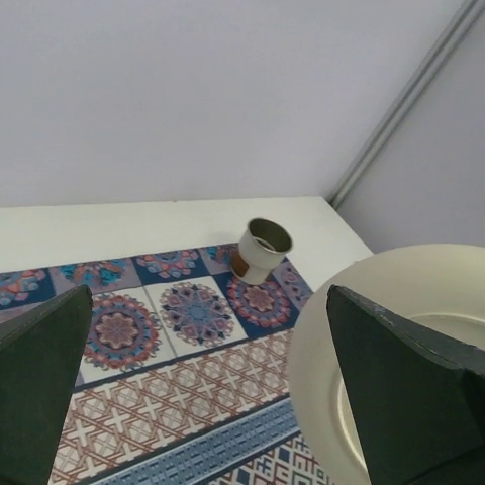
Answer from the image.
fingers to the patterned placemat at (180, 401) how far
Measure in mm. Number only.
344
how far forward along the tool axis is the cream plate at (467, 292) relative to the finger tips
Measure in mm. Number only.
38
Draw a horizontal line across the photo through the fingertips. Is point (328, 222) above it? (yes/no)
Yes
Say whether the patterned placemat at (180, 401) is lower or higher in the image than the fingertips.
Lower
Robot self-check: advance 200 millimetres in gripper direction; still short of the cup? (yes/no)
Yes
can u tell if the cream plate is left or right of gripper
right
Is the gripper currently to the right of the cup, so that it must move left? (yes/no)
No
